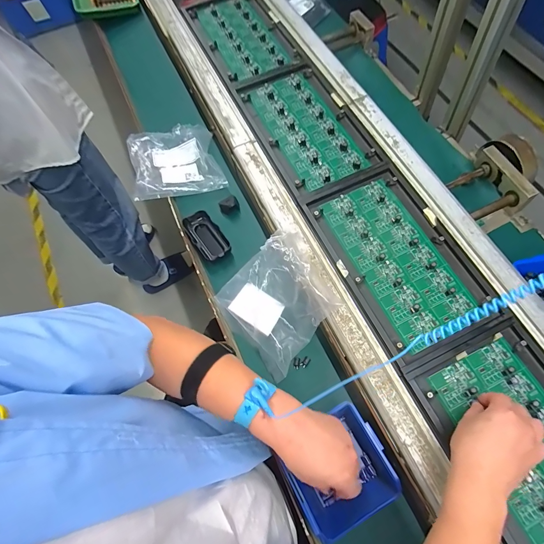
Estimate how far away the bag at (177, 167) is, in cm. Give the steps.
Endpoints: (134, 194), (228, 181)
True span ≈ 19.8 cm
Span in pixels = √((228 - 134)² + (194 - 181)²) = 95 px
Focal length ≈ 310 px
Depth = focal length · true span / span in pixels = 310 · 19.8 / 95 = 64.6 cm
